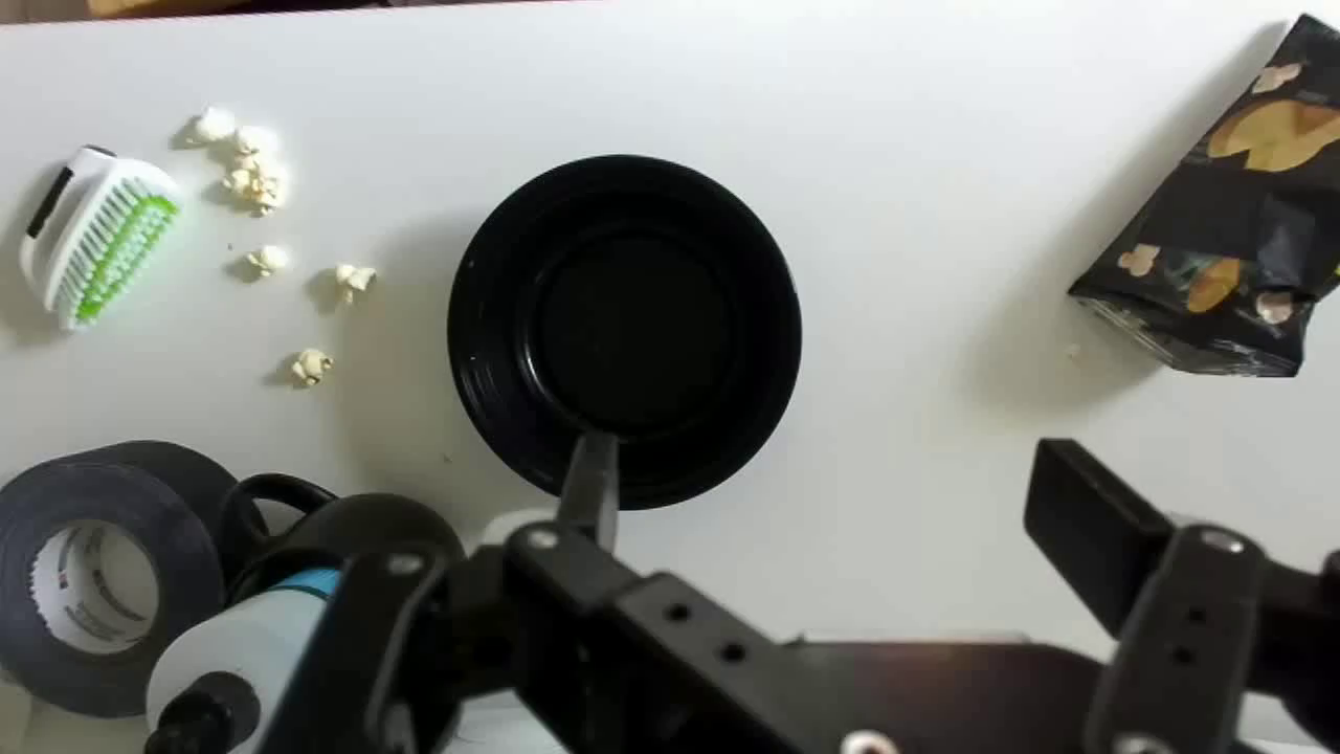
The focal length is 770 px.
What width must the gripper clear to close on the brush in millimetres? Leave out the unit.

69

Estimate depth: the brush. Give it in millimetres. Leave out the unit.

425

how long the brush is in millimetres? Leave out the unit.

104

